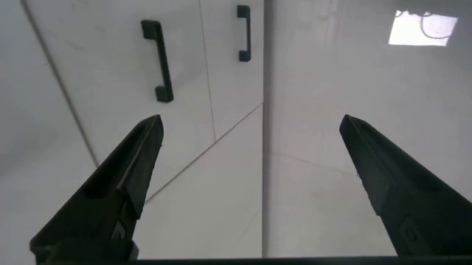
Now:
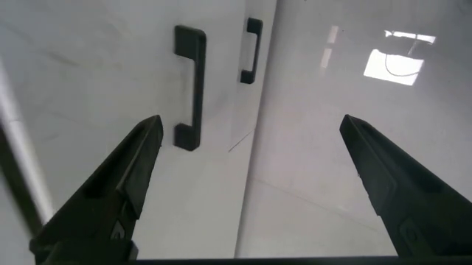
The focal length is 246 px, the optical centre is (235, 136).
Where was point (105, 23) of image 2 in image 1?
[104, 23]
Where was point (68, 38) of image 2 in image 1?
[83, 36]
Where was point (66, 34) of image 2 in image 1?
[81, 34]
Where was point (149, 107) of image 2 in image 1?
[146, 80]
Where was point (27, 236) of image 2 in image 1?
[78, 171]
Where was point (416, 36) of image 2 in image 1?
out of view
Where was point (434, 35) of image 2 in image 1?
out of view
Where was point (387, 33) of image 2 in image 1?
out of view
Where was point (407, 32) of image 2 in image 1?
out of view
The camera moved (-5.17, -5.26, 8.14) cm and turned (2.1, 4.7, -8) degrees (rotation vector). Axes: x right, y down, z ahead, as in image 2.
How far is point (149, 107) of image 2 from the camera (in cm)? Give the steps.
Same point in image 1: (146, 80)
Lens distortion: small
Without the rotation = (146, 80) rotated by (-2.1, -4.7, 8) degrees = (132, 74)
Parallax in y = 74 - 107 = -33 px
Pixels from centre = 74 - 136 = -62 px
Depth = (focal length · move down - pixels from centre · move ahead) / parallax = (246 · (-5.26) - (-62) · 8.14) / (-33) = (-1293.96 - (-504.68)) / (-33) = -789.28 / (-33) = 23.9 cm
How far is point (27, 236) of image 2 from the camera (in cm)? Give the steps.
Same point in image 1: (78, 171)
Lens distortion: small
Without the rotation = (78, 171) rotated by (-2.1, -4.7, 8) degrees = (43, 157)
Parallax in y = 157 - 236 = -79 px
Pixels from centre = 157 - 136 = 21 px
Depth = (focal length · move down - pixels from centre · move ahead) / parallax = (246 · (-5.26) - 21 · 8.14) / (-79) = (-1293.96 - 170.94) / (-79) = -1464.9 / (-79) = 18.5 cm
